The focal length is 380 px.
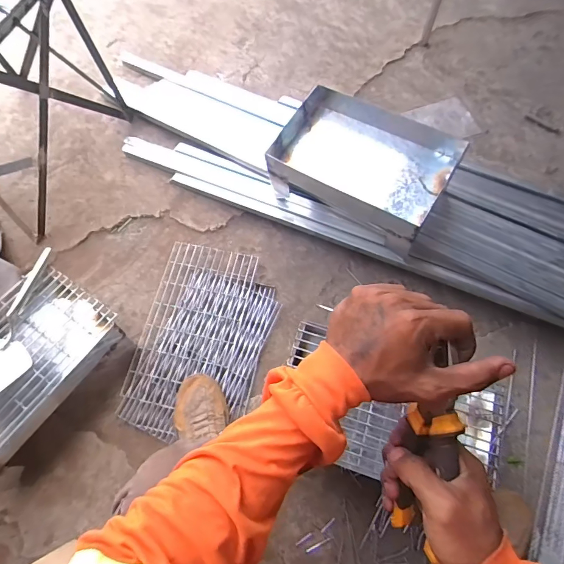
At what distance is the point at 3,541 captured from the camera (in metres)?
0.741

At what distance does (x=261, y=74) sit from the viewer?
48.01 inches

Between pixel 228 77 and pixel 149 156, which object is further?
pixel 228 77

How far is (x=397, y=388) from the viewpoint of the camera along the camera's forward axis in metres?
0.285

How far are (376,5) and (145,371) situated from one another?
140.5 centimetres

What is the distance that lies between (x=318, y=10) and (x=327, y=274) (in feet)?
3.314

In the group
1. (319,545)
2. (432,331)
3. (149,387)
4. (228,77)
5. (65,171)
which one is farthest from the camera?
(228,77)

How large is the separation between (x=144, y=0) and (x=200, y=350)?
52.91 inches

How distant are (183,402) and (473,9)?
1.531 m

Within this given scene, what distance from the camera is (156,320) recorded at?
893 mm

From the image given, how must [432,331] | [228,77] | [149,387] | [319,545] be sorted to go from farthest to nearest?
[228,77], [149,387], [319,545], [432,331]

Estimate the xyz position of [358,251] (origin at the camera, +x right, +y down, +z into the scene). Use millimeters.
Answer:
(189, -76, 931)

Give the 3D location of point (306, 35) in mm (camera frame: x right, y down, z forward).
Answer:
(82, -837, 1275)

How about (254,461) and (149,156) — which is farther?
(149,156)

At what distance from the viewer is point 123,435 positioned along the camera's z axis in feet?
2.662

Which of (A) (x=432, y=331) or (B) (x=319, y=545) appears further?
(B) (x=319, y=545)

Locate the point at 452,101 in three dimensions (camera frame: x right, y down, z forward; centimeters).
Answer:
(51.8, -54.8, 113.8)

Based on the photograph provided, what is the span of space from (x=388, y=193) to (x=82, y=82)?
1.046m

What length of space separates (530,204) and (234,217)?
737mm

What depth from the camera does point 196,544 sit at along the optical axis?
259mm

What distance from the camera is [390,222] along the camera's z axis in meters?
0.777

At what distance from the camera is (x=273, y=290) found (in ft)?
3.050

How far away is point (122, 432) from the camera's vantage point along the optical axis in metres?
0.813
